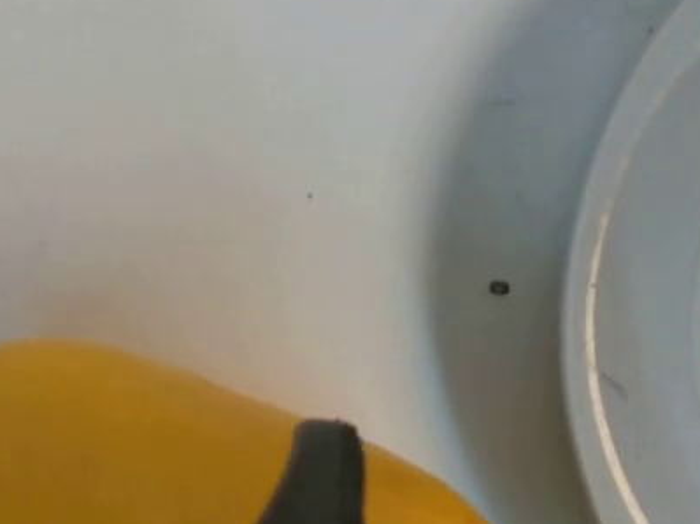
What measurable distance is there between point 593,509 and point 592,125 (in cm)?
8.7

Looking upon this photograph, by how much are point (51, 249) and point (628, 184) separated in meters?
0.130

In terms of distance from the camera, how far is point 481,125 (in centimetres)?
23.8

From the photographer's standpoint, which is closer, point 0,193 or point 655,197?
point 0,193

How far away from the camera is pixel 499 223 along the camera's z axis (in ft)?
0.782

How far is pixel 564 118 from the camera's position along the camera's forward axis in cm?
24.5

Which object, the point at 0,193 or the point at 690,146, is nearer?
the point at 0,193

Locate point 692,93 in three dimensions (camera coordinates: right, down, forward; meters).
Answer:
(0.079, -0.039, 0.255)

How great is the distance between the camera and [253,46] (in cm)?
23.1

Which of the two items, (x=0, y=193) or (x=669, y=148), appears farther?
(x=669, y=148)

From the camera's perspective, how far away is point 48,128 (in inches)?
8.59

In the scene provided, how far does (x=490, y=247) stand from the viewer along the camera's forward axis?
237 millimetres

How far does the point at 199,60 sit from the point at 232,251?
0.137 feet

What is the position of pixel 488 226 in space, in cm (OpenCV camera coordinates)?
(3.0, -0.8, 23.7)

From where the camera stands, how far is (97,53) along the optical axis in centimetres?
22.3

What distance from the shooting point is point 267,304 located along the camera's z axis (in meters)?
0.229

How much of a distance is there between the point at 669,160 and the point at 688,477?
0.241 ft

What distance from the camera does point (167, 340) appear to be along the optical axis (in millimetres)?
220

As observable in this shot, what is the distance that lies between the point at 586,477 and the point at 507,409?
2.6cm

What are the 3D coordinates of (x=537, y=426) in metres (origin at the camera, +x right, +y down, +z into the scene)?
(0.042, 0.037, 0.239)
